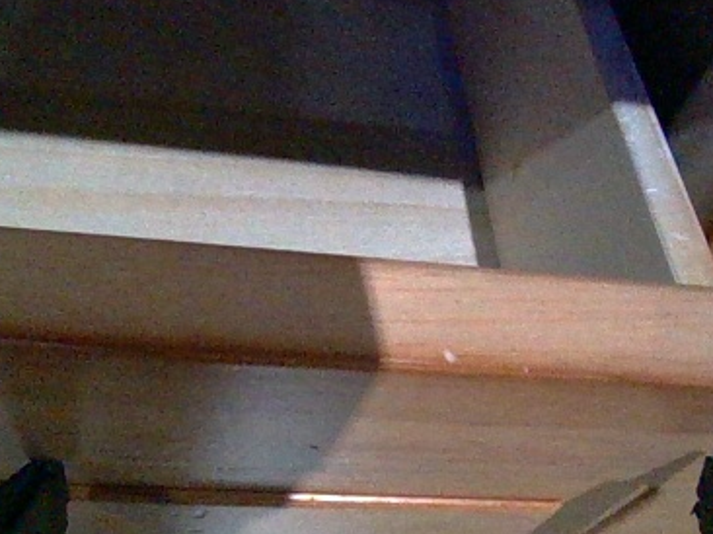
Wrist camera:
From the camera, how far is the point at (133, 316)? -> Approximately 7.7 cm.
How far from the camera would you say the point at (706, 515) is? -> Approximately 10.0 cm.
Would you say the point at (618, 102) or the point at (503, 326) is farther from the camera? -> The point at (618, 102).
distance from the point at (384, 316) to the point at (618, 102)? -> Approximately 11.6 cm.
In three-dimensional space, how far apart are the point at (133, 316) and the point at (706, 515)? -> Approximately 7.6 cm.
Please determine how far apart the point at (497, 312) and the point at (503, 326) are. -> Approximately 0.2 cm.
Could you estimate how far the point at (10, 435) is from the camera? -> Approximately 9.0 cm.
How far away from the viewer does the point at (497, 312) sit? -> Approximately 8.8 cm.
